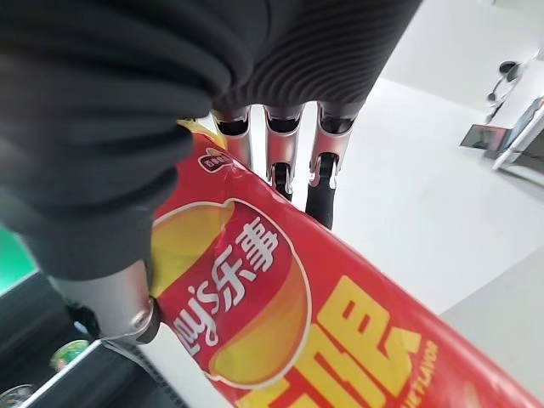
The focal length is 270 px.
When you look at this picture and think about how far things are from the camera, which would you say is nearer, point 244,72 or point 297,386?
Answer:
point 244,72
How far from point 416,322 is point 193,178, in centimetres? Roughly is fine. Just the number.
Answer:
9
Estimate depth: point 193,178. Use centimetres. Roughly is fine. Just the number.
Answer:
11
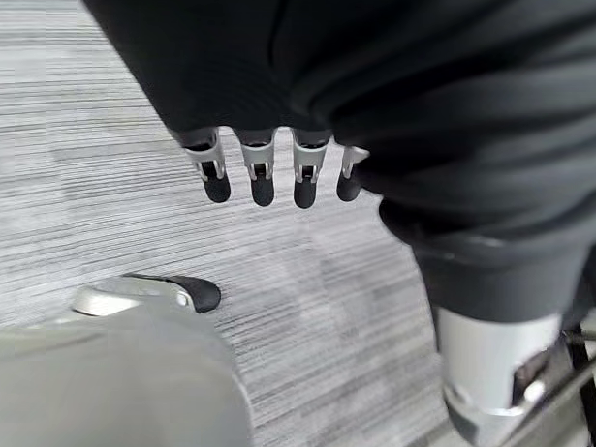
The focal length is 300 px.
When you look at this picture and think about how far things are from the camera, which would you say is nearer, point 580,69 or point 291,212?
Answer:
point 580,69
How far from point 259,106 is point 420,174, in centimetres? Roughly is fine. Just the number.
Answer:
5
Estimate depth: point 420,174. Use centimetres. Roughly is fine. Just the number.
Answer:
6
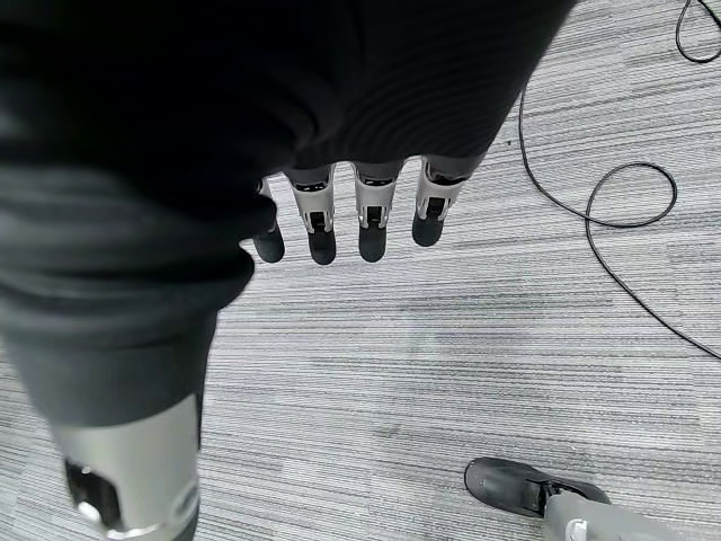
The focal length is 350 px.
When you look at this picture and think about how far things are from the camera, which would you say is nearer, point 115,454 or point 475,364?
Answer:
point 115,454
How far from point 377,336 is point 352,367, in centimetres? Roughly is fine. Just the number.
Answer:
8
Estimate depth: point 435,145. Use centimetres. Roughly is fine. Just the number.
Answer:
10
